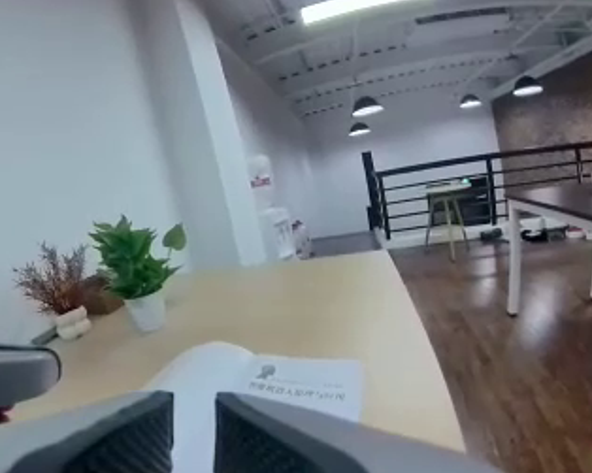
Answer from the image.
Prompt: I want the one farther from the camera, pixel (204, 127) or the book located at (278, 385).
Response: Pixel (204, 127)

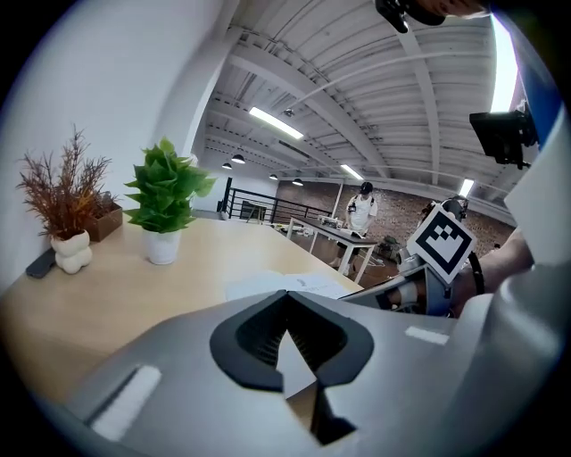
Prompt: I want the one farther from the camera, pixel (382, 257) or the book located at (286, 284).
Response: Pixel (382, 257)

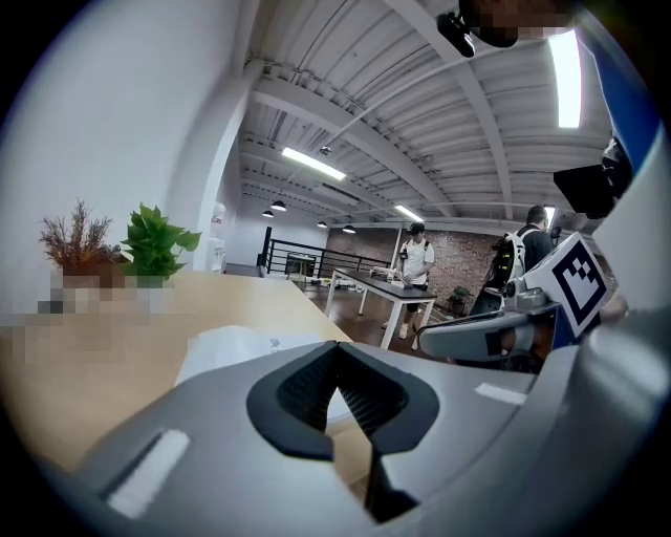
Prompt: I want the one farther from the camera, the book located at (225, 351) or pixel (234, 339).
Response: Pixel (234, 339)

